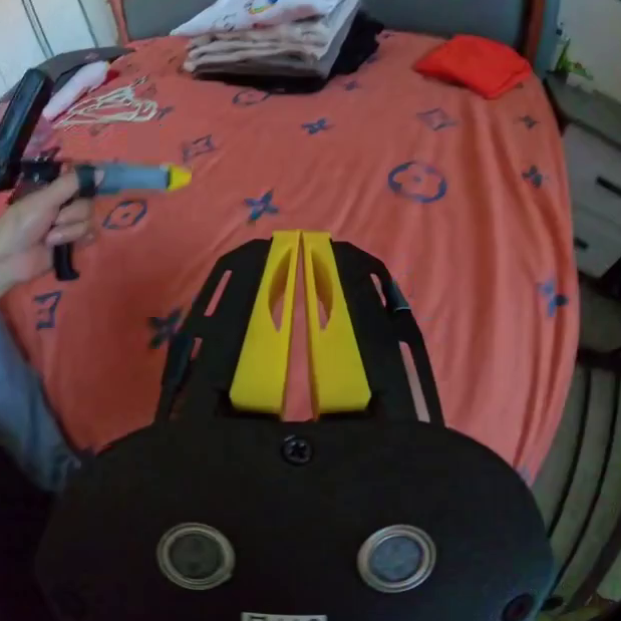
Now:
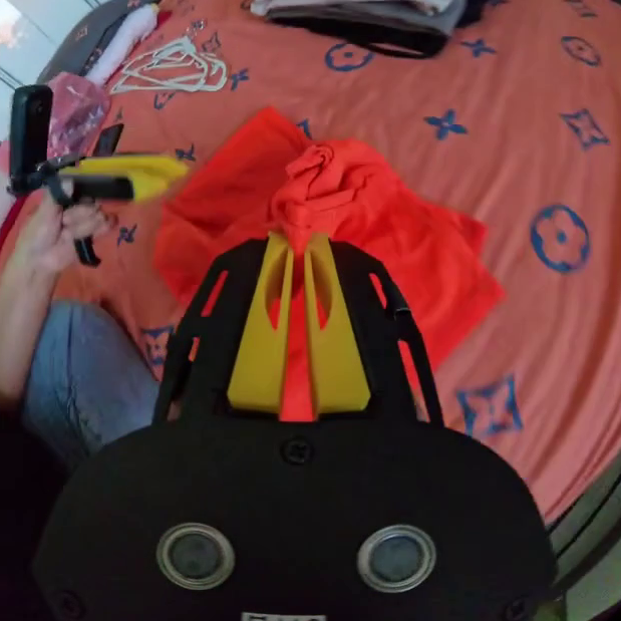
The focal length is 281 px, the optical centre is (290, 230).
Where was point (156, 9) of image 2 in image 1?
[107, 67]
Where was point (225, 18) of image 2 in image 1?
[163, 76]
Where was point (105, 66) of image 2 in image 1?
[55, 107]
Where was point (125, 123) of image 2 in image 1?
[63, 147]
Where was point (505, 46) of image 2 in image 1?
[373, 83]
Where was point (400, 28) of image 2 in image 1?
[291, 75]
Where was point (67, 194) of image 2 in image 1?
moved
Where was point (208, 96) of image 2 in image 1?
[138, 125]
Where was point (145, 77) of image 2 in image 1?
[88, 114]
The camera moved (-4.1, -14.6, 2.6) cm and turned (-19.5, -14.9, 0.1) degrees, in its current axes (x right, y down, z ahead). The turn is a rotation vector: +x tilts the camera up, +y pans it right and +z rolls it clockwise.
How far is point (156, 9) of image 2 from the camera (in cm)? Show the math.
Match in image 1: (107, 67)
Lens distortion: too large to triangulate
Depth ≈ 64.9 cm
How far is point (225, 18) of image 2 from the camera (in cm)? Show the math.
Match in image 1: (163, 76)
Lens distortion: too large to triangulate
Depth ≈ 50.5 cm
